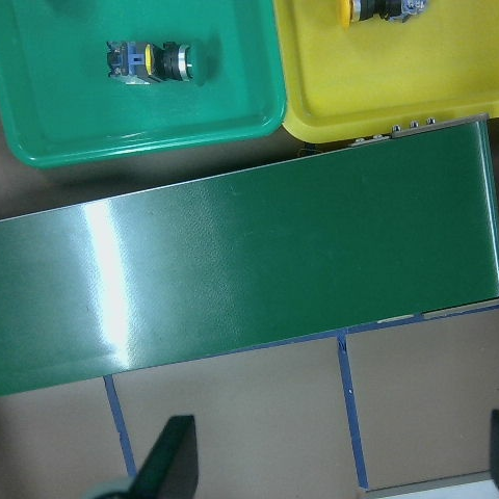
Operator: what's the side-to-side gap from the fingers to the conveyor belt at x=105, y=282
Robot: 7.1 inches to the left.
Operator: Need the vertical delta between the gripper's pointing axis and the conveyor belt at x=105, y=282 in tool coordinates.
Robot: 0.1 inches up.
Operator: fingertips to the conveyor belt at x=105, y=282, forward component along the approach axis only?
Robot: 9.8 inches.
